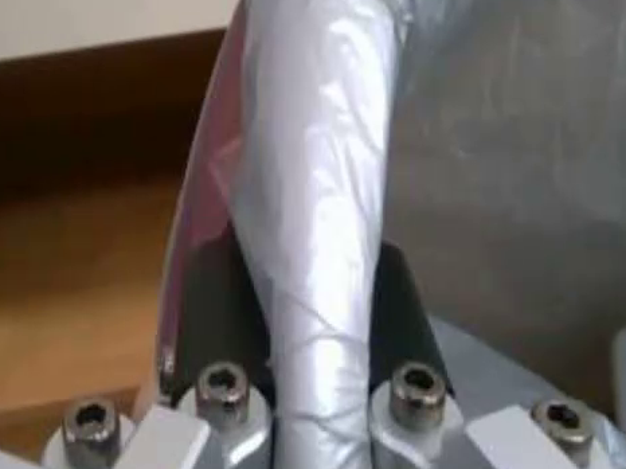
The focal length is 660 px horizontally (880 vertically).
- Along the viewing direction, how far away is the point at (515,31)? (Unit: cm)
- Close to 13.3 cm.
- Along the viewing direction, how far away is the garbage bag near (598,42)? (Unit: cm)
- Close to 13.6 cm.
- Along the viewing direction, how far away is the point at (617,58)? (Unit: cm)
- Close to 13.9 cm.
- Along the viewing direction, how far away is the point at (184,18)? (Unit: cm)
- Close to 35.1 cm.
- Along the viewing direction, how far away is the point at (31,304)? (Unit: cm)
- Close to 51.4 cm.
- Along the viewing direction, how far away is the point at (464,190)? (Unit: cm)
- Close to 17.0 cm.
